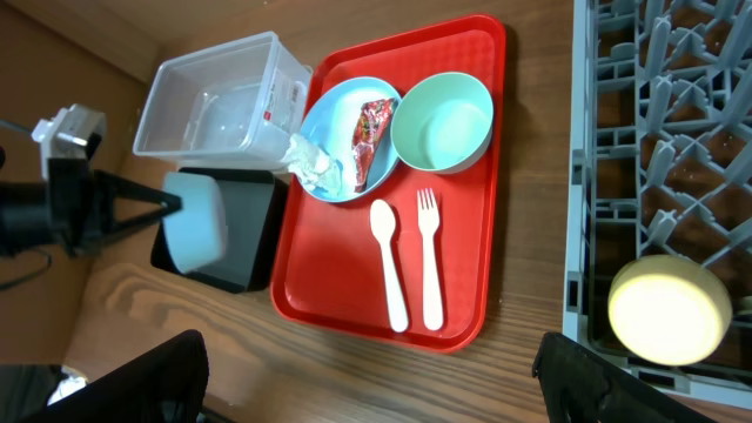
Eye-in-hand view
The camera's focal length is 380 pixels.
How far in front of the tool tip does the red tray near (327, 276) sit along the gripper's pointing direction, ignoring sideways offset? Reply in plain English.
The gripper's remaining advance to be level with the red tray near (327, 276) is 35.0 cm.

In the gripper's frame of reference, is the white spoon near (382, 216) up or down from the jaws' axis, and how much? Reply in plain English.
The up/down offset of the white spoon near (382, 216) from the tool axis, in the gripper frame, is 13.2 cm down.

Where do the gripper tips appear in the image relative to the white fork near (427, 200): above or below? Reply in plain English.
In the image, the gripper tips are below the white fork near (427, 200).

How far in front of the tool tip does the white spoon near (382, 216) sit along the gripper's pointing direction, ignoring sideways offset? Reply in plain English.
The gripper's remaining advance to be level with the white spoon near (382, 216) is 35.5 cm.

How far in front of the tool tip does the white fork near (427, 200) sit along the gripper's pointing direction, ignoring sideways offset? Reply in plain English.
The gripper's remaining advance to be level with the white fork near (427, 200) is 34.5 cm.

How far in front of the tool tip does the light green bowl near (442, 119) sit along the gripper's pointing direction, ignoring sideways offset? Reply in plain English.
The gripper's remaining advance to be level with the light green bowl near (442, 119) is 40.2 cm.

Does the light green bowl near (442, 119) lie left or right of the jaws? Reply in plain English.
For alignment with the light green bowl near (442, 119), the direction of travel is right.

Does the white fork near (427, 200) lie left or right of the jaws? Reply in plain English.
Relative to the gripper, the white fork near (427, 200) is on the right.

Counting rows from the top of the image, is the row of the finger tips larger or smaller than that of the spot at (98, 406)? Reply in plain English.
The row number is smaller for the finger tips.

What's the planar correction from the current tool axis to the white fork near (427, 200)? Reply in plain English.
The alignment correction needed for the white fork near (427, 200) in the gripper frame is 6.2 cm right and 10.5 cm down.

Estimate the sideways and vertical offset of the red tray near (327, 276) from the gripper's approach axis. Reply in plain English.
The alignment correction needed for the red tray near (327, 276) in the end effector's frame is 6.2 cm left and 21.7 cm down.

